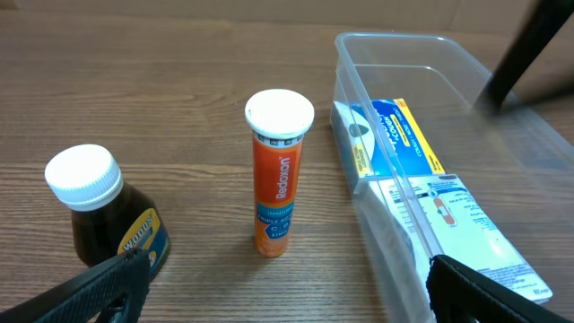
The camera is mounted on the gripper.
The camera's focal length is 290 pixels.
Shift the hand to face the white cap at <82, 174>: how much over and up or down? [centimetres] No need to be exact.
Answer: 10 cm to the left, 1 cm up.
gripper axis vs the dark bottle at <117, 220>: inside 5 cm?
Answer: No.
Which way is the container at <507, 153> from the fingertips, left or right, and how far? [centimetres] No need to be exact.
Answer: 20 cm to the right.
What is the projected distance from the fingertips to the white cap at <82, 174> along the approach direction? [centimetres] No need to be exact.
Answer: 5 cm.
